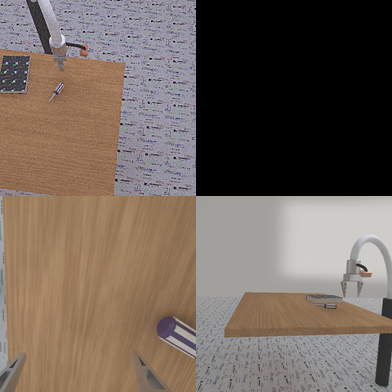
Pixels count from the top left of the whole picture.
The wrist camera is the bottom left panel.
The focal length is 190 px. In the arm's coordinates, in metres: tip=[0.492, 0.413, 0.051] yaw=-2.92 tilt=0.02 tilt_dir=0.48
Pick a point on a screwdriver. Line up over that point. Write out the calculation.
Screwdriver: pixel (187, 340)
Going straight down, the gripper lands at: (83, 313)
Gap right in the picture ≈ 0.103 m
Gap up in the picture ≈ -0.017 m
Picture right, in the arm's axes = (cos(yaw), sin(yaw)) = (cos(-2.92), sin(-2.92)) = (-0.976, -0.220)
Picture up, in the arm's axes = (-sin(yaw), cos(yaw)) = (0.220, -0.976)
Move = gap right × picture right + gap up × picture up = 0.103 × (-0.976, -0.220) + (-0.017) × (0.220, -0.976) = (-0.104, -0.006) m
Target = tip + move = (0.492, 0.413) + (-0.104, -0.006) = (0.388, 0.407) m
Distance to move = √((-0.104)² + (-0.006)²) = 0.104 m
Lined up to begin with (within 0.02 m)? 0.104 ≥ 0.02, so no
